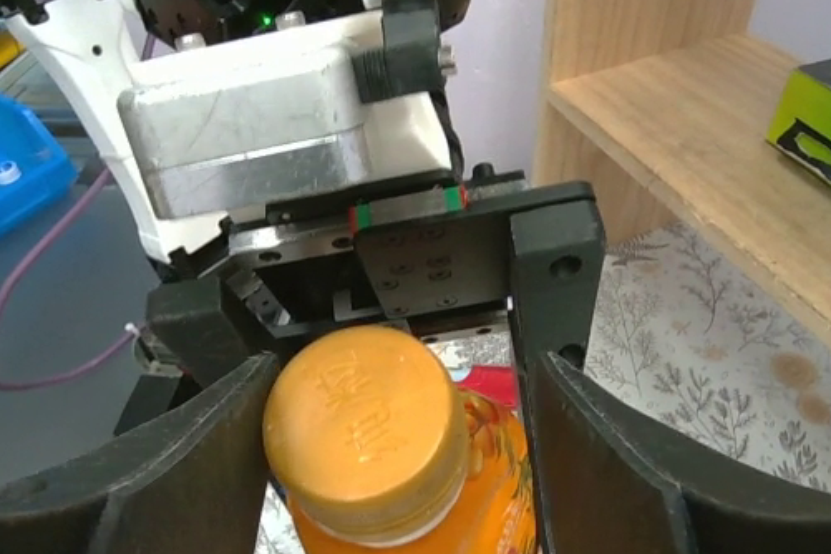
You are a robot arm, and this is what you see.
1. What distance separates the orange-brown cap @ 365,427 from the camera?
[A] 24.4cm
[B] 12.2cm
B
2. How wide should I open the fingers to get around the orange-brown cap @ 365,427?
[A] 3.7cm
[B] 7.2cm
A
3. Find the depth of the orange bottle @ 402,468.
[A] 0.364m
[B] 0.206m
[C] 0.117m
C
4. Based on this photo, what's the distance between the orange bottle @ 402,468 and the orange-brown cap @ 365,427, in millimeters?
11mm.
